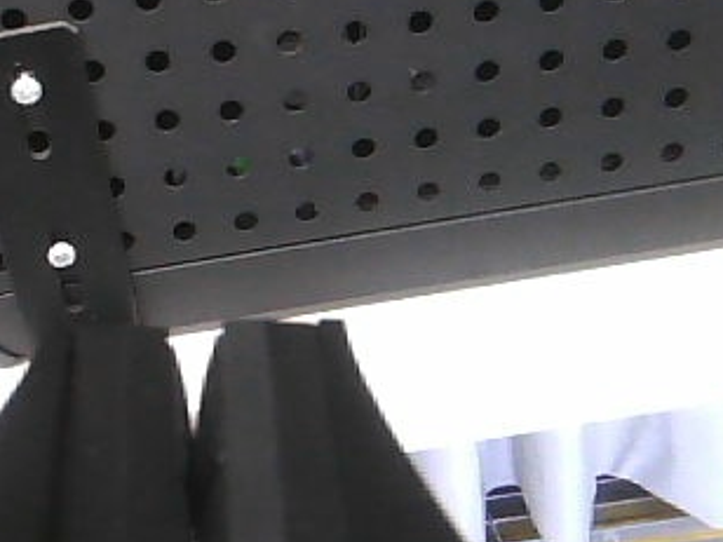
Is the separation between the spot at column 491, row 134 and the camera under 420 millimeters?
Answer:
Yes
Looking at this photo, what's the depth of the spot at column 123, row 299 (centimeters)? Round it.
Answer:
The estimated depth of the spot at column 123, row 299 from the camera is 30 centimeters.
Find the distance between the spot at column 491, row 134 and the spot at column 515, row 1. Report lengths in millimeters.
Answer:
The distance separating the spot at column 491, row 134 and the spot at column 515, row 1 is roughly 36 millimeters.
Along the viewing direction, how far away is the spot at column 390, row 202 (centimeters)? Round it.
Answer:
The range from the camera to the spot at column 390, row 202 is 30 centimeters.
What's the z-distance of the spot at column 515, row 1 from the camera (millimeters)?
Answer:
The spot at column 515, row 1 has a depth from the camera of 279 millimeters.
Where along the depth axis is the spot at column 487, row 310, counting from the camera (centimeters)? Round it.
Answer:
From where the picture was taken, the spot at column 487, row 310 is about 32 centimeters away.
